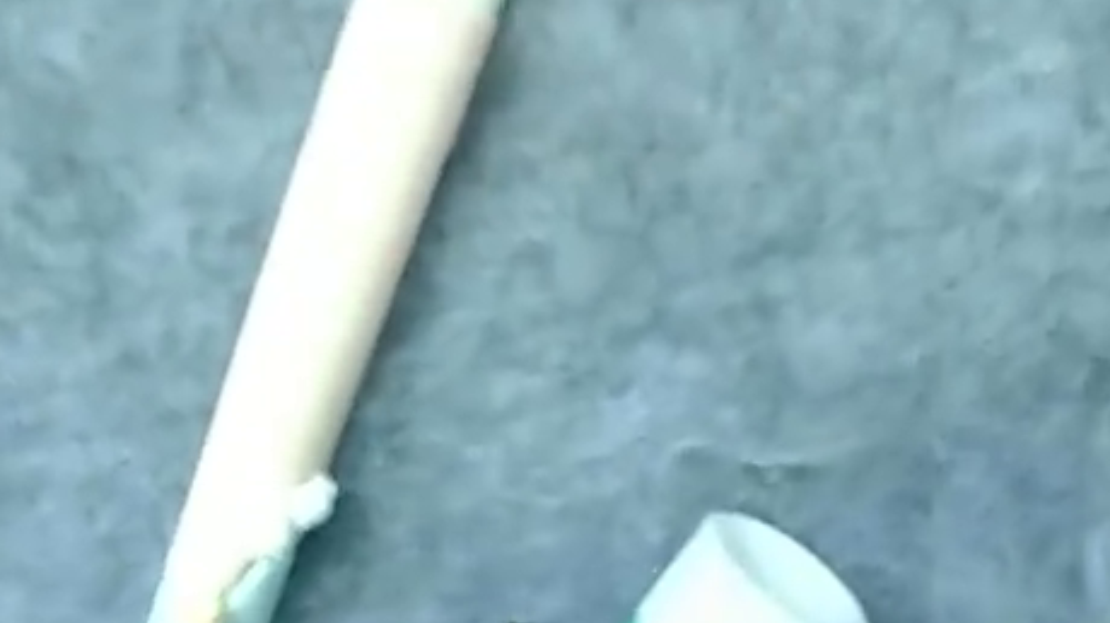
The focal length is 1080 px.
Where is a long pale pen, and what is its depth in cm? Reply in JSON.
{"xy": [326, 339], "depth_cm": 10.4}
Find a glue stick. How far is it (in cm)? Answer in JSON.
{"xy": [754, 609], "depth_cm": 9.6}
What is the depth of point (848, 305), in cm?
10.6
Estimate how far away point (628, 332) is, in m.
0.109
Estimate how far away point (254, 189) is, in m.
0.110
